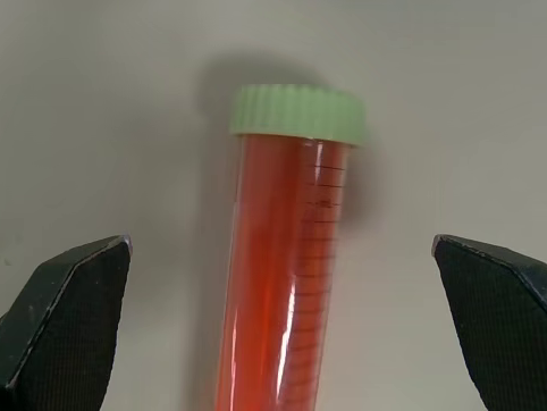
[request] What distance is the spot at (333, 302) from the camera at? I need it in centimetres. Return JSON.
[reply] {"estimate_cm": 13.7}
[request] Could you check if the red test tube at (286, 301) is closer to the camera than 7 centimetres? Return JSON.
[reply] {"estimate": false}
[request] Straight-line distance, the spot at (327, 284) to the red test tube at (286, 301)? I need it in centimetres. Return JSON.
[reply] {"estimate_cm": 1.3}
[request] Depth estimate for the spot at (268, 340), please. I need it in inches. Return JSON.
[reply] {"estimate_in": 4.7}
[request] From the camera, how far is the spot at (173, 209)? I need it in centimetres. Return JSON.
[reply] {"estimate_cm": 13.4}
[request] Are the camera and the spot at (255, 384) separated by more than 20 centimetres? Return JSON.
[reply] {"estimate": false}
